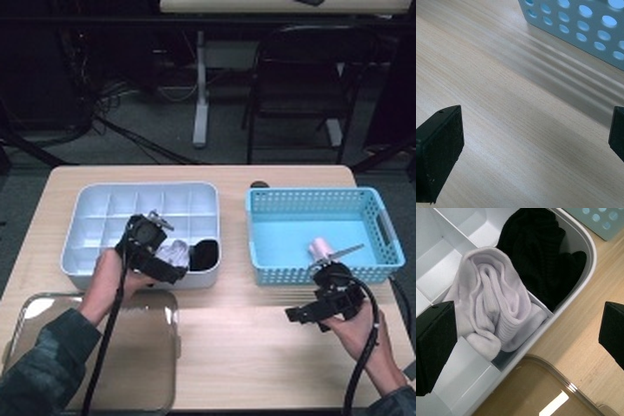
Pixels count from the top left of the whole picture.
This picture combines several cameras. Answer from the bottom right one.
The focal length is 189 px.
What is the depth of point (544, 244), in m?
0.147
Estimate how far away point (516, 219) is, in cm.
15.7
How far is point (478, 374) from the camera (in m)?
0.188
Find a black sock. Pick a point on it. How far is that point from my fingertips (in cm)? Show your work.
Where the fingertips would meet: pixel (532, 315), depth ≈ 11.2 cm
Black sock: pixel (540, 256), depth ≈ 14.5 cm
Ahead = object depth - fingertip depth = 14.5 - 11.2 = 3.3 cm
Right of the fingertips ≈ 0.9 cm
Down from the fingertips ≈ -4.5 cm
Straight-line distance = sqrt(ahead^2 + right^2 + down^2) = sqrt(3.3^2 + 0.9^2 + (-4.5)^2) = 5.7 cm
